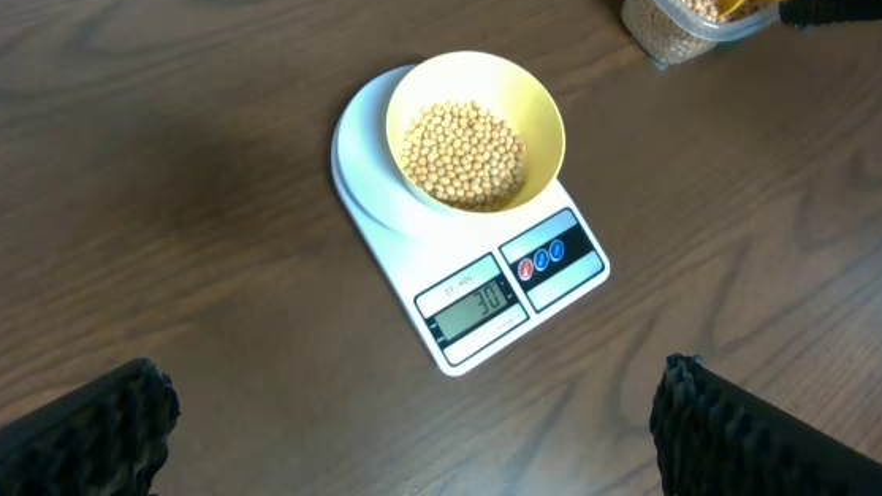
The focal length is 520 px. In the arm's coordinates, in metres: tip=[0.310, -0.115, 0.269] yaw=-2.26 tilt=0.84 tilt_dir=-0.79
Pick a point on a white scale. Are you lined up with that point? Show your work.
White scale: at (486, 273)
Going straight down, the gripper lands at: (369, 409)
Offset right in the image: about 0.078 m
Offset up in the image: about 0.093 m
Image right, in the arm's axes = (cos(yaw), sin(yaw)) = (cos(-2.26), sin(-2.26)) = (-0.636, -0.772)
Image up, in the arm's axes = (-sin(yaw), cos(yaw)) = (0.772, -0.636)
Move = offset right * image right + offset up * image up = 0.078 * (-0.636, -0.772) + 0.093 * (0.772, -0.636) = (0.022, -0.119) m
Goal = tip + move = (0.310, -0.115) + (0.022, -0.119) = (0.332, -0.234) m
Distance to move = sqrt(0.022^2 + (-0.119)^2) = 0.121 m
Lined up (within 0.02 m)? 0.121 >= 0.02, so no
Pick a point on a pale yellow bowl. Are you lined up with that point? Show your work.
Pale yellow bowl: at (463, 76)
Going straight down, the gripper lands at: (369, 409)
Offset right in the image: about 0.056 m
Offset up in the image: about 0.230 m
Image right, in the arm's axes = (cos(yaw), sin(yaw)) = (cos(-2.26), sin(-2.26)) = (-0.636, -0.772)
Image up, in the arm's axes = (-sin(yaw), cos(yaw)) = (0.772, -0.636)
Move = offset right * image right + offset up * image up = 0.056 * (-0.636, -0.772) + 0.230 * (0.772, -0.636) = (0.142, -0.190) m
Goal = tip + move = (0.310, -0.115) + (0.142, -0.190) = (0.452, -0.305) m
Distance to move = sqrt(0.142^2 + (-0.190)^2) = 0.237 m
Lined up (within 0.02 m)? 0.237 >= 0.02, so no
